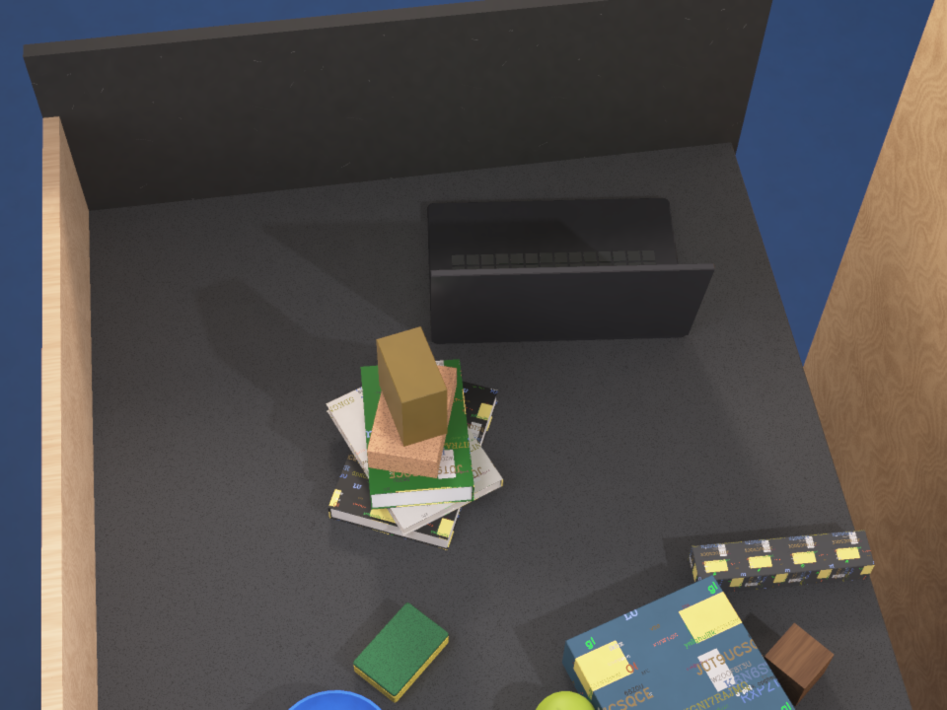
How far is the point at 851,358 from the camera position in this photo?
2.442 m

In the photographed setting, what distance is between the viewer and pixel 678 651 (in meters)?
1.639

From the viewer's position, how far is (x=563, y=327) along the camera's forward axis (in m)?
1.890

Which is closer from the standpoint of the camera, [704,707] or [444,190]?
[704,707]

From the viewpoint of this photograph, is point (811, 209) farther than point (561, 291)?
Yes

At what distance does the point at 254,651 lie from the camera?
1698 mm

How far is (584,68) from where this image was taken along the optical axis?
6.393 ft

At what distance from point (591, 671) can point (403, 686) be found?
0.668 feet

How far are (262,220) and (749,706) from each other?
0.893 meters

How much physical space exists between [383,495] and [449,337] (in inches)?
10.36

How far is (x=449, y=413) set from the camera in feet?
5.781

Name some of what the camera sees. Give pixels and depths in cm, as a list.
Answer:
- box [412, 386]: 164.1 cm

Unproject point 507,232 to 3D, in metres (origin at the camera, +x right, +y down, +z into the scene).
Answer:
(0.045, -0.161, 2.009)

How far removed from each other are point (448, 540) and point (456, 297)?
0.282 m

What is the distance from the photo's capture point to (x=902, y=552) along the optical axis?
2321 millimetres

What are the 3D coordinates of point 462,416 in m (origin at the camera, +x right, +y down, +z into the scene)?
(-0.013, 0.071, 1.776)

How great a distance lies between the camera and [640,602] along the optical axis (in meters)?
1.738
